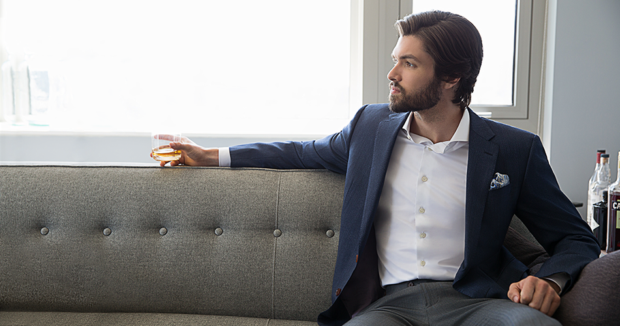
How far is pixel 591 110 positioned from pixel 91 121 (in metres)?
2.85

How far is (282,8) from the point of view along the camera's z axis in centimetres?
256

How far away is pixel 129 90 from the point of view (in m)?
2.69

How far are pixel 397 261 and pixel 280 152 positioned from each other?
528 millimetres

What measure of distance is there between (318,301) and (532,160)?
2.40ft

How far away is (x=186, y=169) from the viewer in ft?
4.70

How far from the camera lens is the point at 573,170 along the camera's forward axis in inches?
88.0

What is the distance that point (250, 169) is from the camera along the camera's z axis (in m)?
1.46

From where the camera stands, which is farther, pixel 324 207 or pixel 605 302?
pixel 324 207

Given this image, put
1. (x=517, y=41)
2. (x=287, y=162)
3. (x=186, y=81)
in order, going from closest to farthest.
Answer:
(x=287, y=162) < (x=517, y=41) < (x=186, y=81)

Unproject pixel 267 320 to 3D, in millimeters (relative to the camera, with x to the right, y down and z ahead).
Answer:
(-129, 477, 1312)

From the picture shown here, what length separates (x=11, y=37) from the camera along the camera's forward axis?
2.71 m

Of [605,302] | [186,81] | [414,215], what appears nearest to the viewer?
[605,302]

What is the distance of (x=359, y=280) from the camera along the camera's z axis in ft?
4.12

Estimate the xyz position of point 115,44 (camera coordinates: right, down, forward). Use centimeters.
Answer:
(-119, -73, 267)

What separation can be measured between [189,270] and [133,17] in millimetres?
1920

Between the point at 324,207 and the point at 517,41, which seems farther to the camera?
the point at 517,41

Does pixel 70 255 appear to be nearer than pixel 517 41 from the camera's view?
Yes

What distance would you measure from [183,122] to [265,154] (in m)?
1.38

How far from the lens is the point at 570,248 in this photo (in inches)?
43.5

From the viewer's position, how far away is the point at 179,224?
1.36 metres

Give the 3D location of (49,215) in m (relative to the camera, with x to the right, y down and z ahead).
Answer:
(-0.82, 0.16, 1.36)

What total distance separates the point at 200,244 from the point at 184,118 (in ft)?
4.93
